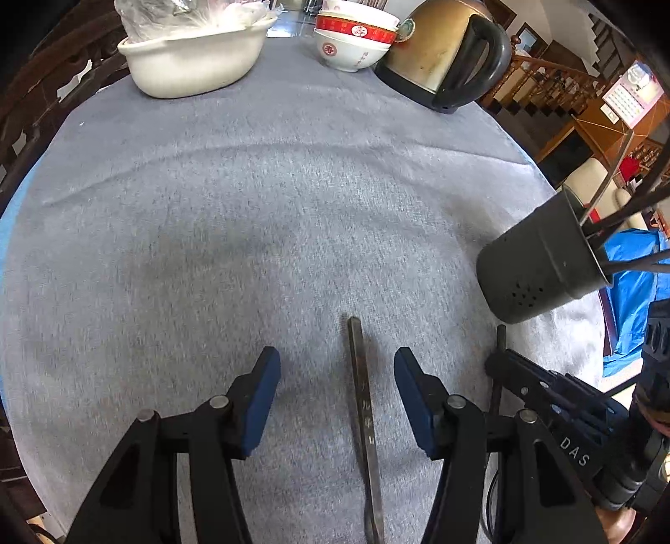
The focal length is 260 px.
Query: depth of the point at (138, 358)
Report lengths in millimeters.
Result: I'd estimate 103 millimeters.
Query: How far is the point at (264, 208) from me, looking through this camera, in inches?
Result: It's roughly 6.2 inches from the lens.
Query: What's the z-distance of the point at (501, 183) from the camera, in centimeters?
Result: 27.5 centimeters, roughly.
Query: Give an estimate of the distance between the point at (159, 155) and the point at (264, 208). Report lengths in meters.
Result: 0.108 meters
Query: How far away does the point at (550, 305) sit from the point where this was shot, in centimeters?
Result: Looks like 14.0 centimeters.
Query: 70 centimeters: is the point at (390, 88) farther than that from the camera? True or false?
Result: false
